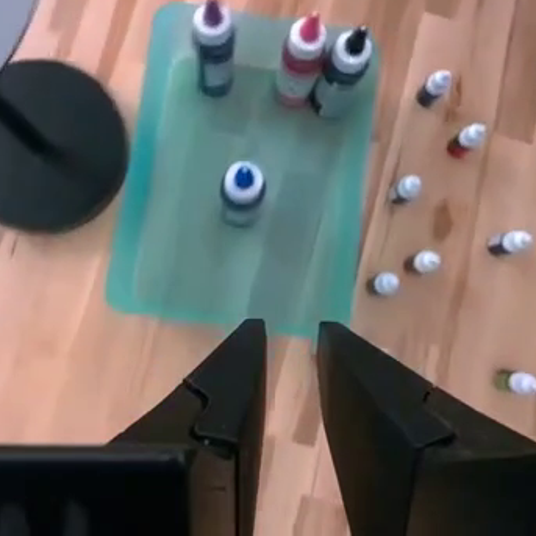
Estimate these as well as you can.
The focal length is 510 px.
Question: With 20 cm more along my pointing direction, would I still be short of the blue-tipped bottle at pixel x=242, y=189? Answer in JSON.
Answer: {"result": true}

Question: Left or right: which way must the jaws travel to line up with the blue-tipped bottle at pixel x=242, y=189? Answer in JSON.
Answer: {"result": "left"}

